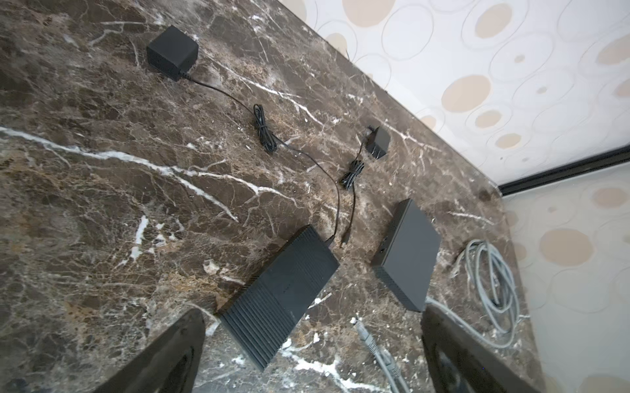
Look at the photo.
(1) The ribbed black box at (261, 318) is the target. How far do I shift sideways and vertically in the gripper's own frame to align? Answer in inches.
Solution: You'd move 2 in to the left and 5 in down.
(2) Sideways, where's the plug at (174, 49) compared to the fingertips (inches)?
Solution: It's 6 in to the left.
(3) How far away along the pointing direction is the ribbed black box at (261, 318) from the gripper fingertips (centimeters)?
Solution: Around 9 cm forward.
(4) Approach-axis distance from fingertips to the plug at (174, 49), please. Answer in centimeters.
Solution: 25 cm from the fingertips.
